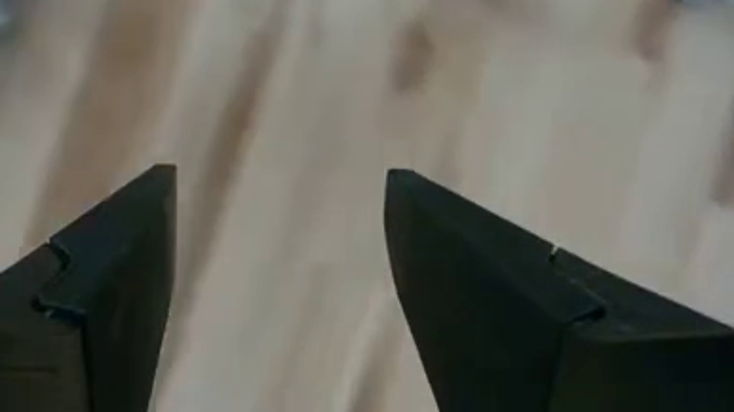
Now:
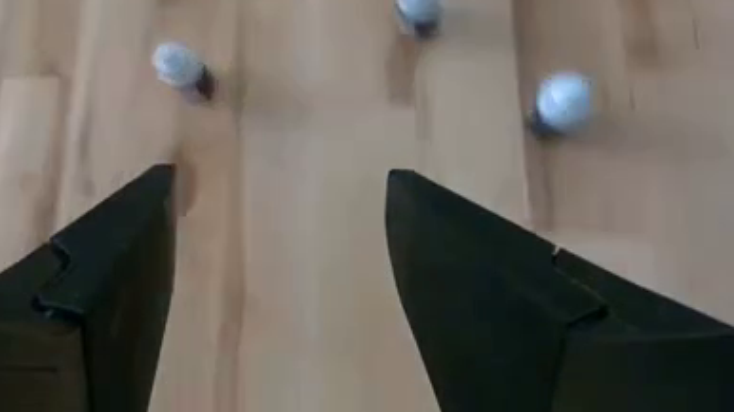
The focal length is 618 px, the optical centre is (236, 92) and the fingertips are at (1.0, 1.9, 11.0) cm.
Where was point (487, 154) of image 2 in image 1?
[698, 126]
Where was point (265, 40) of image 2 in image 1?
out of view
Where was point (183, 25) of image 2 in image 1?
out of view
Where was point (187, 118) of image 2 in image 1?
out of view
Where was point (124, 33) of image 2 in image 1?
out of view
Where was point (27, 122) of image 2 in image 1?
out of view
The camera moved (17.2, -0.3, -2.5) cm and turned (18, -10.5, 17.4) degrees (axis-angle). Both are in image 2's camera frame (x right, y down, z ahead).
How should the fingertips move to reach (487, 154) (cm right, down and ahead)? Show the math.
In image 1: (698, 126)
Lens distortion: small
With the camera's turn undone = (698, 126) rotated by (-18, 10.5, -17.4) degrees = (944, 156)
Shift in x = 944 - 487 = 457 px
Pixels from centre = 944 - 236 = 708 px
Depth = (focal length * move right - pixels from centre * move ahead) / shift = (618 * 17.2 - 708 * (-2.5)) / 457 = (10629.6 - (-1770)) / 457 = 12399.6 / 457 = 27.1 cm
Right of the camera = (x - centre x) * depth / focal length = (487 - 236) * 27.1 / 618 = 11.0 cm
Down from the camera = (y - centre y) * depth / focal length = (154 - 92) * 27.1 / 618 = 2.7 cm
From the fingertips = (right, down, depth) - fingertips = (11.0, 2.7, 27.1) - (1.0, 1.9, 11.0) = (10.0, 0.8, 16.1) cm
Between the fingers? no
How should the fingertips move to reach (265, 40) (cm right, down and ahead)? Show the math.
In image 1: out of view, so can't triangulate
Depth by eye ≈ 31.2 cm
Right of the camera = (x - centre x) * depth / focal length = (265 - 236) * 31.2 / 618 = 1.5 cm
Down from the camera = (y - centre y) * depth / focal length = (40 - 92) * 31.2 / 618 = -2.6 cm
From the fingertips = (right, down, depth) - fingertips = (1.5, -2.6, 31.2) - (1.0, 1.9, 11.0) = (0.5, -4.5, 20.2) cm
Between the fingers? no
